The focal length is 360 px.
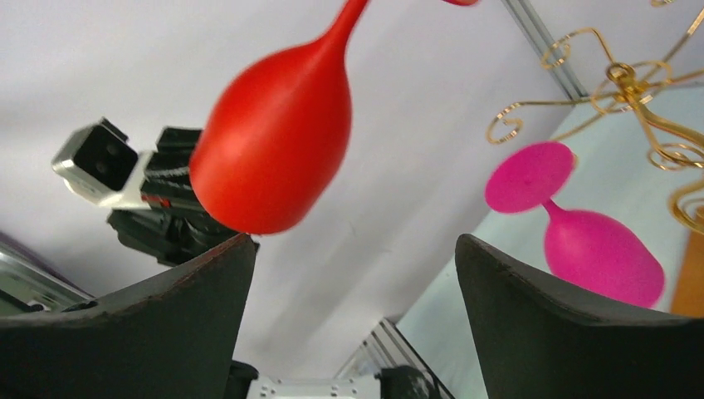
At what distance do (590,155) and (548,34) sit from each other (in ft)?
0.981

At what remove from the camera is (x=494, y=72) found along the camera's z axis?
81.8cm

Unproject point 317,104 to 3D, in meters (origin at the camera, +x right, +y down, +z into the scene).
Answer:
(-0.018, -0.045, 0.169)

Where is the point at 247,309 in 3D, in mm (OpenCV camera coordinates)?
(-225, 230, 749)

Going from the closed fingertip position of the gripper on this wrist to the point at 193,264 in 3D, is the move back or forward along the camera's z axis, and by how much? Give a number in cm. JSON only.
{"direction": "back", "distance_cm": 4.0}

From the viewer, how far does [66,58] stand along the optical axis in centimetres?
57.2

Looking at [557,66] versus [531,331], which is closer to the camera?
[531,331]

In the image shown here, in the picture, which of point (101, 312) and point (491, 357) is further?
point (491, 357)

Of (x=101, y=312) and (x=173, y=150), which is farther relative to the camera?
(x=173, y=150)

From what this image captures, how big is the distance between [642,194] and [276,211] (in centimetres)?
64.2

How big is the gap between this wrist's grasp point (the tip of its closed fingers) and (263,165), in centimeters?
6.6

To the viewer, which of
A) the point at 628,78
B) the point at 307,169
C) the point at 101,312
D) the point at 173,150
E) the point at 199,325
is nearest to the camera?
the point at 101,312

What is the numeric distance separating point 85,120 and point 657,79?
3.500ft

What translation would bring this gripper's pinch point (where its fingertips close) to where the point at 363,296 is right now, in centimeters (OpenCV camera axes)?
(1.9, 20.4, 67.7)

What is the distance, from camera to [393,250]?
0.826m

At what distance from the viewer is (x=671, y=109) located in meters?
0.652

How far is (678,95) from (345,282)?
74.6 centimetres

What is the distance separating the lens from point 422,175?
2.664 ft

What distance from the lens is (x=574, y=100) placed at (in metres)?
0.880

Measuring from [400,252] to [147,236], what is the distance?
589mm

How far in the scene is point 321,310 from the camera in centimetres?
80.2

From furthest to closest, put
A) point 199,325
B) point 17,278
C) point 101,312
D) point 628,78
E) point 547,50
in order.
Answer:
point 547,50 > point 17,278 > point 628,78 > point 199,325 > point 101,312

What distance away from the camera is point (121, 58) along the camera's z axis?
594 millimetres

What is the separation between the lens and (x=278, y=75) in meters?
0.165

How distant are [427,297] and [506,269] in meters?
0.731

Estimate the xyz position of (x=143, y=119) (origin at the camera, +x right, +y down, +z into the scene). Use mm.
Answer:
(-371, -141, 620)

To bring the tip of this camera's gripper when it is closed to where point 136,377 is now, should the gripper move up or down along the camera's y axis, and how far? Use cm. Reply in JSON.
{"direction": "down", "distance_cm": 1.8}
